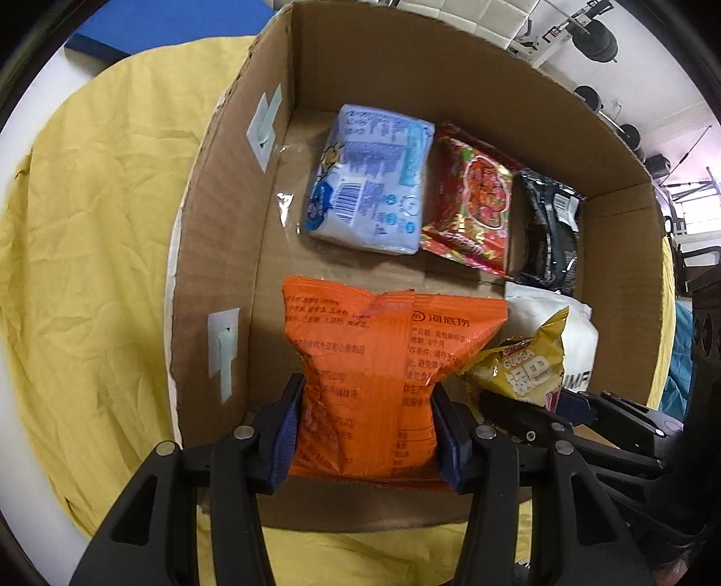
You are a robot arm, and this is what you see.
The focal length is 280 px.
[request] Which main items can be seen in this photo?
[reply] Cardboard box, assorted packets, black gripper, yellow fabric, weights
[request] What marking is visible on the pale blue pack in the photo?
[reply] The pale blue pack bears a barcode with dark lines on a light background.
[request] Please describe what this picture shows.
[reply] A robotic gripper is positioned at an orange package in an open cardboard box that holds several other colourful packets and rests on yellow fabric.
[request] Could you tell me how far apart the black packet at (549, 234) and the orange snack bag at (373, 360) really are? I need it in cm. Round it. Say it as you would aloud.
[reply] twenty centimetres
